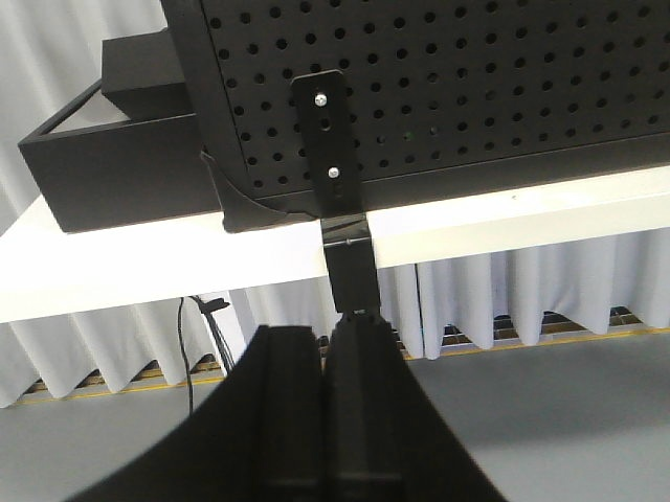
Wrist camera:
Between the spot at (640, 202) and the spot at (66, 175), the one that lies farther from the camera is the spot at (66, 175).
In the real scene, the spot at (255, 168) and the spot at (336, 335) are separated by 23 cm, point to point.
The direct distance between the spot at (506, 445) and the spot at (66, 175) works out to 109 cm.
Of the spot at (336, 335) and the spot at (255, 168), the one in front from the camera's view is the spot at (336, 335).
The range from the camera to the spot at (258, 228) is 35 cm.
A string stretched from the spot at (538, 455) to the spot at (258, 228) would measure 102 cm.
